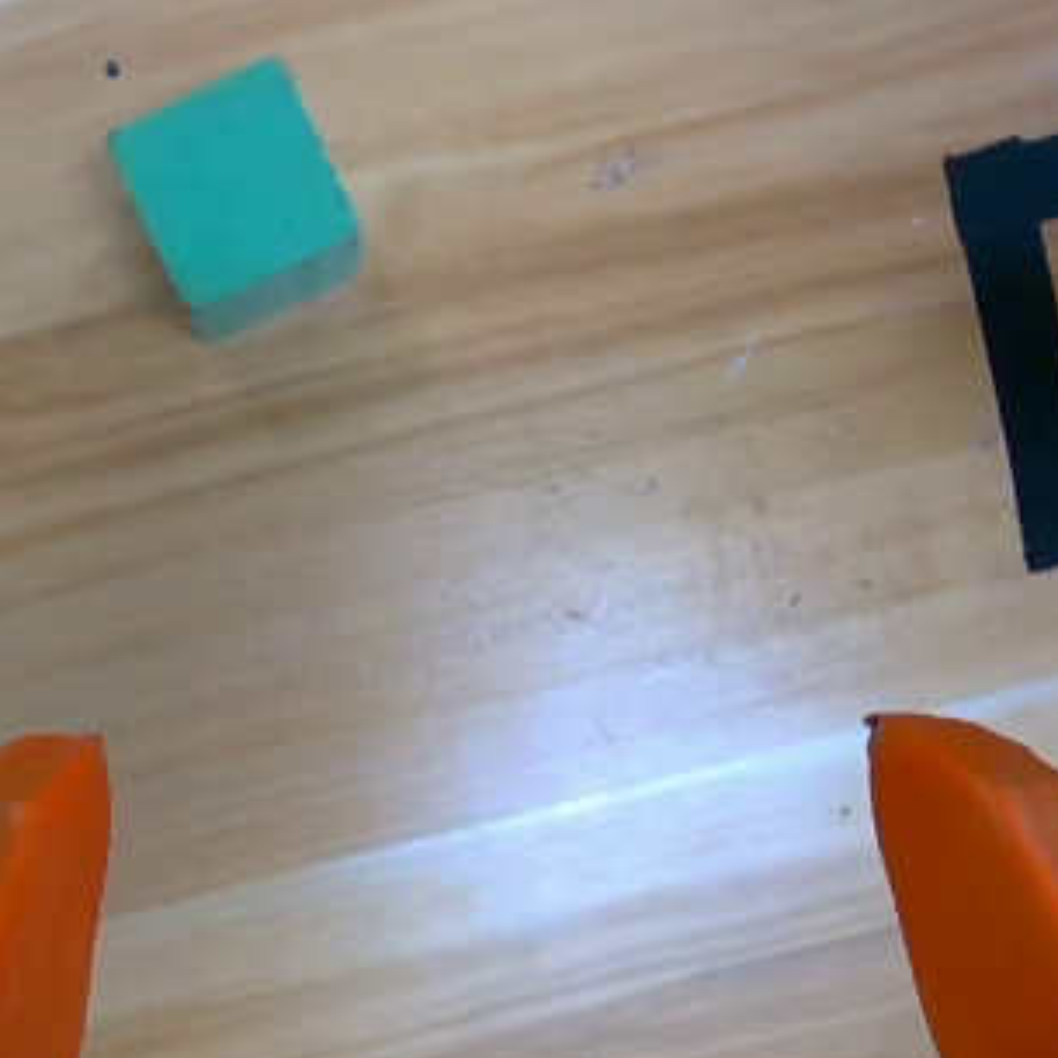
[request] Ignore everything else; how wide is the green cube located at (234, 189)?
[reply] about 1.6 inches
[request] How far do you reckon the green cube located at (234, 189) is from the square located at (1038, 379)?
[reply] about 7.9 inches
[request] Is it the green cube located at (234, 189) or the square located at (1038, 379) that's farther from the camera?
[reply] the square
